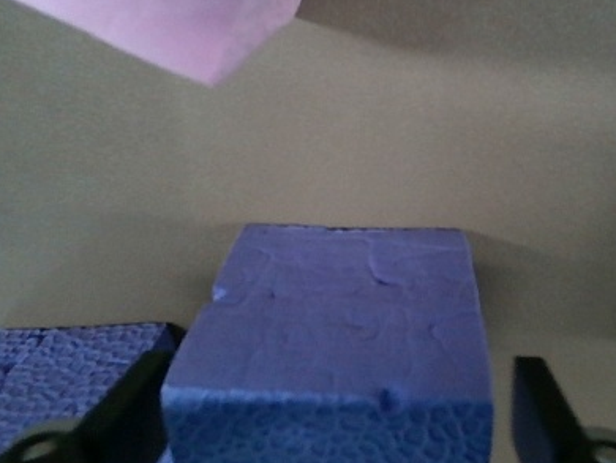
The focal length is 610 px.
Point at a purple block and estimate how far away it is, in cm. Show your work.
Location: (330, 403)
Opposite edges: (168, 376), (488, 378)
Size in the image = sqrt((488 - 168)^2 + (378 - 376)^2) = 320 px
True size ≈ 5.8 cm
Distance = focal length * true size / size in the image = 610 * 5.8 / 320 = 11.1 cm
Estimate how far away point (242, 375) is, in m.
0.111
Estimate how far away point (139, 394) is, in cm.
11.9
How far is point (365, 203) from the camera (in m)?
0.157
